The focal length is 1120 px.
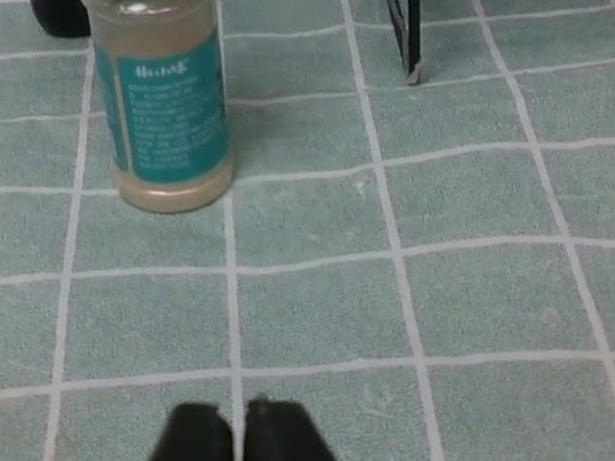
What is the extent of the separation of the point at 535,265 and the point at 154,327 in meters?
0.109

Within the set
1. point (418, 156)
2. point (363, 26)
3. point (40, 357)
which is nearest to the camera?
point (40, 357)

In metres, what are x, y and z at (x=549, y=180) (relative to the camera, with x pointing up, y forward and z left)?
(0.015, 0.351, -0.074)

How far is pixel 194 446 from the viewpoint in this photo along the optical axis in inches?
4.04

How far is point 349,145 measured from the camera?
0.365 meters

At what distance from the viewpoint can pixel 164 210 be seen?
0.341 m

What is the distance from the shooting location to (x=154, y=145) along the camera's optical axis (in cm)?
32.4

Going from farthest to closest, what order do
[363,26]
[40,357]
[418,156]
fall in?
[363,26] > [418,156] > [40,357]

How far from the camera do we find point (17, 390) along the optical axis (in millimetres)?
294

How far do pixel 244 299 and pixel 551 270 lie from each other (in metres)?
0.087

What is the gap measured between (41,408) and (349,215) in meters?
0.109

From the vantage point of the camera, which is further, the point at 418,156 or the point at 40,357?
the point at 418,156

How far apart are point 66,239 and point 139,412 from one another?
0.233 feet

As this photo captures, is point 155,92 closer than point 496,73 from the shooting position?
Yes

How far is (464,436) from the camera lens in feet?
0.927

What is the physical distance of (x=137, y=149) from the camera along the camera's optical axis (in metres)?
0.327

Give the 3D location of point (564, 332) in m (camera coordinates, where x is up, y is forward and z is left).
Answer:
(-0.027, 0.307, -0.068)

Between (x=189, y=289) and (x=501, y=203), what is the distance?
0.322ft

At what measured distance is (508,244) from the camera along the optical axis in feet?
1.084

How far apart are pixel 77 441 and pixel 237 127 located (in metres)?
0.132

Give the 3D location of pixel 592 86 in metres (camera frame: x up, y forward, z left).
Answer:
(0.049, 0.384, -0.095)

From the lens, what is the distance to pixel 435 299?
31.6 cm

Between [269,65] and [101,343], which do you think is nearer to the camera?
[101,343]
